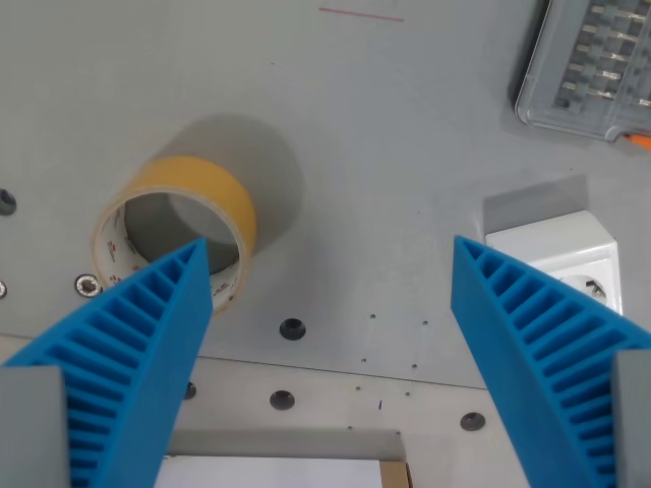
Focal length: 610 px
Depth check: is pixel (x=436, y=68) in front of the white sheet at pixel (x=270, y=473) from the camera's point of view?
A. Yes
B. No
A
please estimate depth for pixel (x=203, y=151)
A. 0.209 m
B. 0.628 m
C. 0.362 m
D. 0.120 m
C
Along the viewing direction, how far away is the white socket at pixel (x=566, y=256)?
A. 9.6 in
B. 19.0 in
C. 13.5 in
C
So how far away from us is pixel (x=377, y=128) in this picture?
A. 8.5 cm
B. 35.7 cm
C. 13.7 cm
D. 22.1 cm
B
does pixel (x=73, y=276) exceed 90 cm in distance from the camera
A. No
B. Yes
A
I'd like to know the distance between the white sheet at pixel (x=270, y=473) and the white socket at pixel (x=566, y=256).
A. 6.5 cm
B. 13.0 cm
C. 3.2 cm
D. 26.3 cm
D
